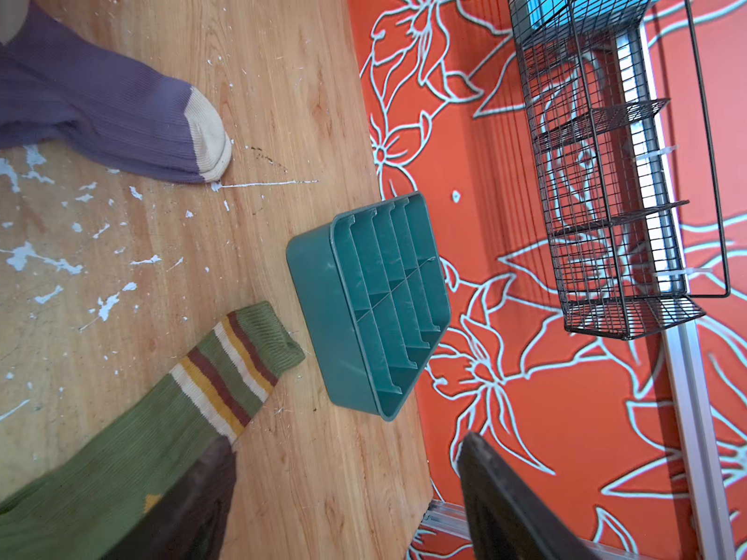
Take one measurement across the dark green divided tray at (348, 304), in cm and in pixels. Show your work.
Physical size ≈ 23.7 cm
Edge pixels: (350, 211), (405, 398)
Size in pixels = √((405 - 350)² + (398 - 211)²) = 195 px
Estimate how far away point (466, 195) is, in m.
0.562
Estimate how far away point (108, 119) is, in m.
0.245
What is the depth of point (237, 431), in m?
0.289
